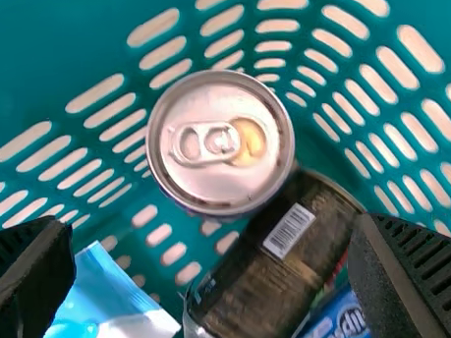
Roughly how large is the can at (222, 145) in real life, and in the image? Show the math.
True size ≈ 5.5 cm
Endpoints: (146, 145), (294, 145)
Size in the image = 294 - 146 = 148 px
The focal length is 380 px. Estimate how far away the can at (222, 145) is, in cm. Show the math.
Depth = focal length · true size / size in the image = 380 · 5.5 / 148 = 14.1 cm
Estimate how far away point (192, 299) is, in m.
0.238
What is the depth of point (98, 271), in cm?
25.1
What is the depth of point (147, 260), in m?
0.286
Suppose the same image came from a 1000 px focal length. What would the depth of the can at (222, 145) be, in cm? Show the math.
Depth = focal length · true size / size in the image = 1000 · 5.5 / 148 = 37.2 cm
